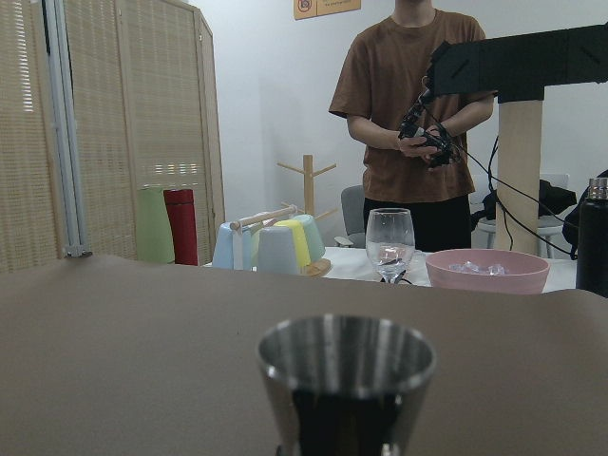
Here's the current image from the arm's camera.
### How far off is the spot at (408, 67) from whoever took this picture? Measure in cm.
137.7 centimetres

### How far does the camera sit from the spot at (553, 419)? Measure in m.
0.292 metres

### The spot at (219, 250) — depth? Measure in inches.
31.9 inches

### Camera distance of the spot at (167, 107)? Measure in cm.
179.8 centimetres

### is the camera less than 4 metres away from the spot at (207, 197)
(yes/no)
yes

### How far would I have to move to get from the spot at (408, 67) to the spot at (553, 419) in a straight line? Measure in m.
1.266 metres

